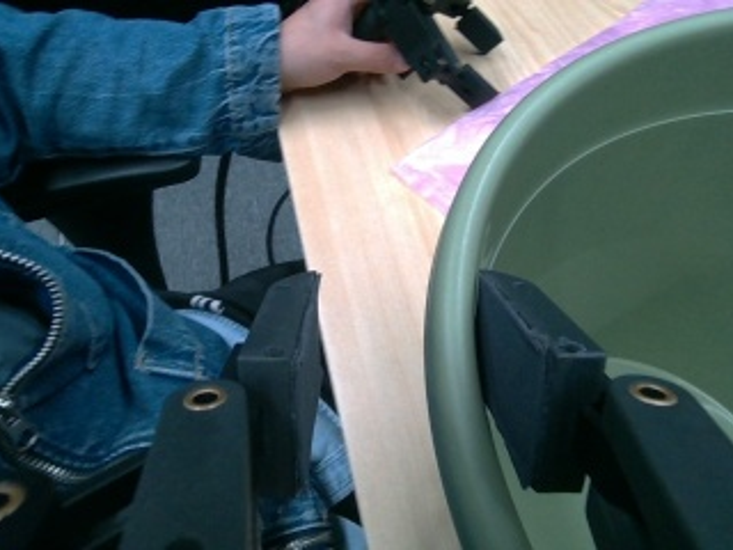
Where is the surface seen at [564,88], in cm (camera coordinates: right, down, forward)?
(5.6, -5.3, 14.2)

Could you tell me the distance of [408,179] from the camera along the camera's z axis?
38.4 centimetres

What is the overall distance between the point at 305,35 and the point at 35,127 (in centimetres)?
21.4

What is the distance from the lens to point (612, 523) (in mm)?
65

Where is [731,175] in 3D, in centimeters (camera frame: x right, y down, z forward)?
(13.4, -3.7, 18.4)

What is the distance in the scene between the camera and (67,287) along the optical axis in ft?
0.752

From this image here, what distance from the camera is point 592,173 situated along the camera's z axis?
0.176m

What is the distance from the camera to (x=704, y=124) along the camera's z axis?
0.175 meters

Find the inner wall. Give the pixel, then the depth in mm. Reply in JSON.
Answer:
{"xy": [605, 230], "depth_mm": 191}

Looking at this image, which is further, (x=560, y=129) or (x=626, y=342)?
(x=626, y=342)

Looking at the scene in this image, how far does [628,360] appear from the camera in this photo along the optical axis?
222mm

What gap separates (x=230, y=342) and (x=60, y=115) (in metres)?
0.211

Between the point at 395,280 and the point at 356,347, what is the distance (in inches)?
2.14

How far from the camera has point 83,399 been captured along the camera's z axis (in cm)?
23.1

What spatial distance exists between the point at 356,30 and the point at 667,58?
0.293 meters

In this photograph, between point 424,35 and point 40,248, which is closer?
point 40,248

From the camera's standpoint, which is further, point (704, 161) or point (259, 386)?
point (704, 161)

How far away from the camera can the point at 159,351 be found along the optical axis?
0.254m
